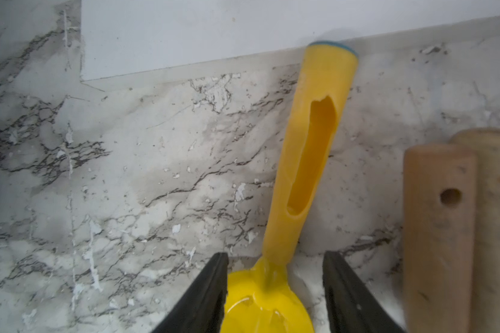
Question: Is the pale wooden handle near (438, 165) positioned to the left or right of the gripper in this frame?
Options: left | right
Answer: right

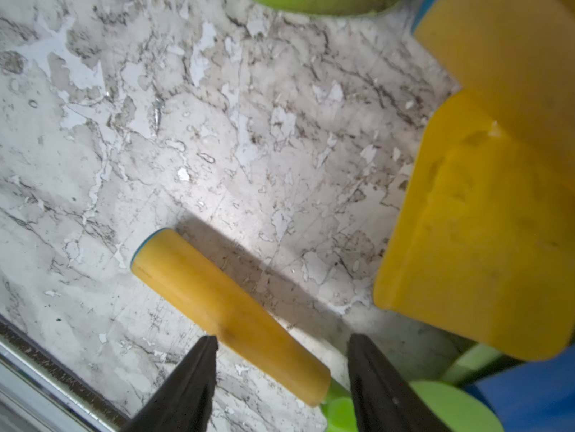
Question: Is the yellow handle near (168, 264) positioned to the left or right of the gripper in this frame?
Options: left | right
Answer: left

